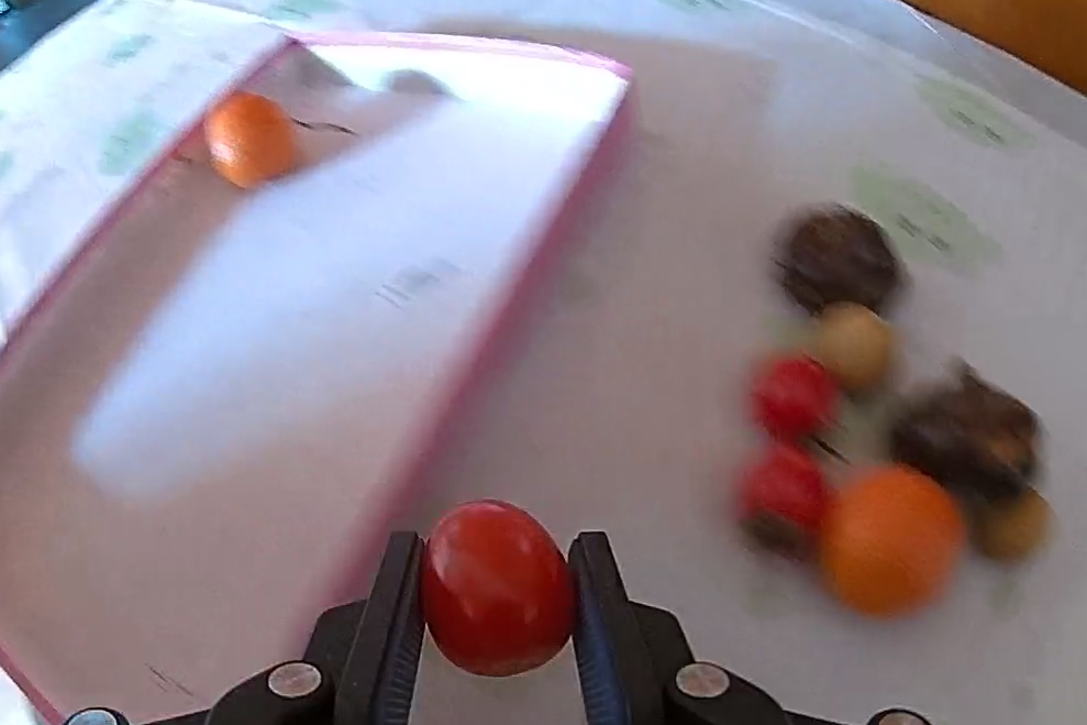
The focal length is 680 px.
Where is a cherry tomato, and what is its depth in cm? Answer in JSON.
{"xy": [495, 583], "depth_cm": 10.4}
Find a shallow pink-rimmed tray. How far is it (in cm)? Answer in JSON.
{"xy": [189, 449], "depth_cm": 21.4}
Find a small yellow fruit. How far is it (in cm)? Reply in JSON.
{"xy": [854, 344], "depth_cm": 18.4}
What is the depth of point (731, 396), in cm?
20.0
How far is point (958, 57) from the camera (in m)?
0.28
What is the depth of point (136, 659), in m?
0.17
